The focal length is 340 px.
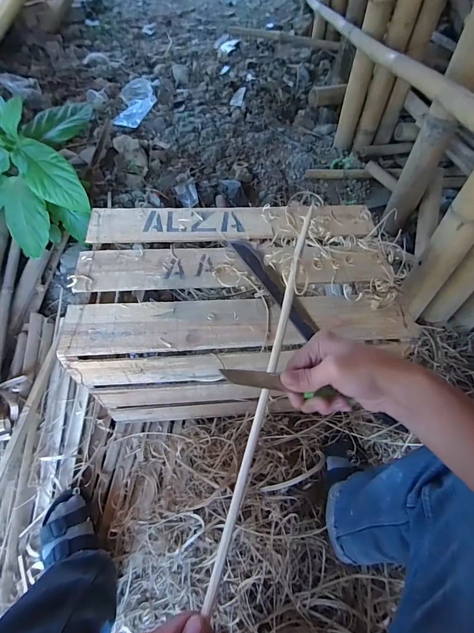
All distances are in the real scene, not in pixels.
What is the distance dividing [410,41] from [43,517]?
1.76 m

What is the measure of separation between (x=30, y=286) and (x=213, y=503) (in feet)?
2.62

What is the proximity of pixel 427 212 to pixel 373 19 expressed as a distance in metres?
0.68

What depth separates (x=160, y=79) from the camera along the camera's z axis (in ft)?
5.76

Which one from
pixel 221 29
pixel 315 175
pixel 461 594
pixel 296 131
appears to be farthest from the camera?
pixel 221 29

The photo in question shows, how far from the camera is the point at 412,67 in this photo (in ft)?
2.60

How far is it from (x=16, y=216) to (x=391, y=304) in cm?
96.6

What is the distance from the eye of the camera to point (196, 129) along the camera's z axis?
5.014 feet

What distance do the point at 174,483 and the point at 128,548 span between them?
144mm

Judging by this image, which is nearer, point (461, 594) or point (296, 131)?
point (461, 594)

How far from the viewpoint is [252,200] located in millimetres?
1367

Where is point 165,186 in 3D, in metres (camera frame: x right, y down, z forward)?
(-0.285, -0.515, 1.344)

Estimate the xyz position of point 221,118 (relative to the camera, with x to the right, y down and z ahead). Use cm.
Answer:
(-7.4, -93.0, 159.1)

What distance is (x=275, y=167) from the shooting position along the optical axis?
1.42 metres

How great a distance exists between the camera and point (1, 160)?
2.913 ft

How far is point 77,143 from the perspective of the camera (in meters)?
1.45

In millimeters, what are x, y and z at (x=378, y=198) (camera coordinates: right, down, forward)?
(552, -458, 1314)

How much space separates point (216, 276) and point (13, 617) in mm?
527

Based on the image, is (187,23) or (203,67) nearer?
(203,67)

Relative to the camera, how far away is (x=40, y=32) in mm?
1906

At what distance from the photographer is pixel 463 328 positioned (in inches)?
37.81

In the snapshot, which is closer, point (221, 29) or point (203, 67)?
point (203, 67)

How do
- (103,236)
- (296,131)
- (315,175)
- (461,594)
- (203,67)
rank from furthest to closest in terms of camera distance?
(203,67) → (296,131) → (315,175) → (103,236) → (461,594)
